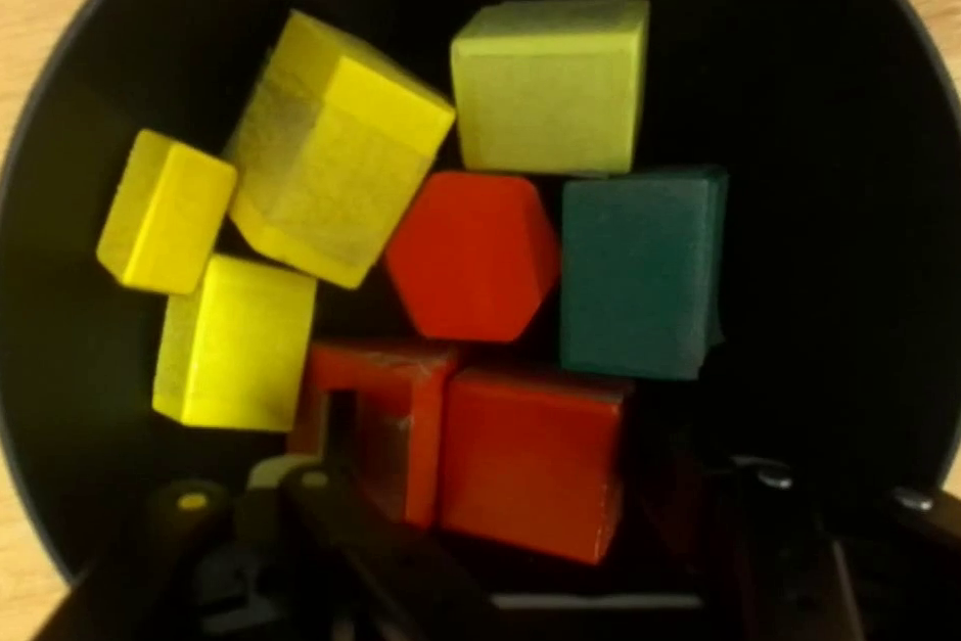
(1) Would you mind estimating how wide the dark green block is (centimetres)? Just the number.
Solution: 3.1
(2) Please determine how far apart the black bowl seen at x=48, y=336 and the dark green block seen at x=631, y=276 are. (Unit: centimetres) Just the number.
Solution: 11.6
(3) How far from the camera would you say the dark green block is (centimetres)? Just the number.
Solution: 15.7
